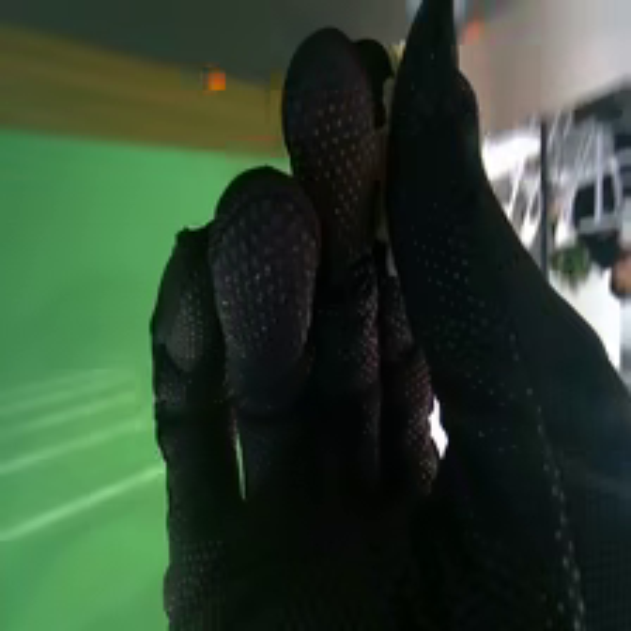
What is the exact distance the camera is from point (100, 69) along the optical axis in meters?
0.233

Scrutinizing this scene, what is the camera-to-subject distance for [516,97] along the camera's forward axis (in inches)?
13.59

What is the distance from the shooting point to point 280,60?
0.830 ft

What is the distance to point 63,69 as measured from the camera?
0.227 metres

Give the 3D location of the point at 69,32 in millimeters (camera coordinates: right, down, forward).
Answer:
(-158, -100, 200)

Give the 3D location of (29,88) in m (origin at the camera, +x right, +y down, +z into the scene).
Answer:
(-0.219, -0.096, 0.240)

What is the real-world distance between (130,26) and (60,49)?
5.1 centimetres

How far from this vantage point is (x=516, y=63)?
290 mm

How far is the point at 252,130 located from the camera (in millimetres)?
358

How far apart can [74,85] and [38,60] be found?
2.9cm

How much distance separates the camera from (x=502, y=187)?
7.251ft

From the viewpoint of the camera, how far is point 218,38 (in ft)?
0.728

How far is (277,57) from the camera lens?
251 millimetres

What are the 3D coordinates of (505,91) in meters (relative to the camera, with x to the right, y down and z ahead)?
(0.197, -0.132, 0.333)

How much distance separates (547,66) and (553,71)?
0.016m
